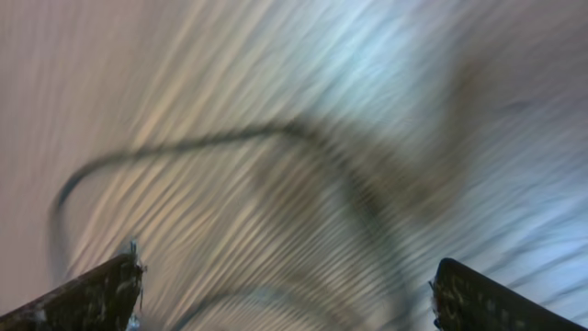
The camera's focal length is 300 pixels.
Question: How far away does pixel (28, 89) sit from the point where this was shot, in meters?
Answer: 0.198 meters

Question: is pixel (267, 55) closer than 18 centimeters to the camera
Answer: yes

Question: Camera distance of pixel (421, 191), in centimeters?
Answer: 12.3 centimeters

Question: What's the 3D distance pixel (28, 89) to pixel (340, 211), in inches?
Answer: 8.7 inches

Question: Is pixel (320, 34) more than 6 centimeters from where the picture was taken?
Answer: yes

